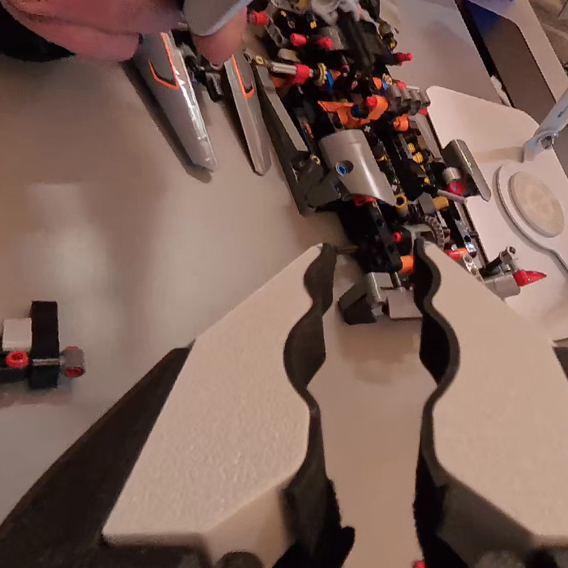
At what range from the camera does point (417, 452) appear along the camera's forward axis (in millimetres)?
251

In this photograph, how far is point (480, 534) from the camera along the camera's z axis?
64 mm

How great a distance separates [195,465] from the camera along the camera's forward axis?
0.07 meters

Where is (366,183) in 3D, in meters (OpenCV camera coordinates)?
(0.043, -0.050, 0.248)

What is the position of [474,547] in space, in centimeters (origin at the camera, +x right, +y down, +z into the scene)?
(2.7, 3.7, 6.6)

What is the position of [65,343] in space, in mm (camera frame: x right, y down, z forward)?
(-78, 23, 205)

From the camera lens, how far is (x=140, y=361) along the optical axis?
0.21 meters

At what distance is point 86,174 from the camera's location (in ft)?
0.79

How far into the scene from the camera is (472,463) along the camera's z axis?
0.222 ft

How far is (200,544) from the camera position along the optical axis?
0.07 metres

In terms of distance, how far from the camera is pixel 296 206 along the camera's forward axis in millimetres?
285

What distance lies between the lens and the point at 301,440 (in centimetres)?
7.5
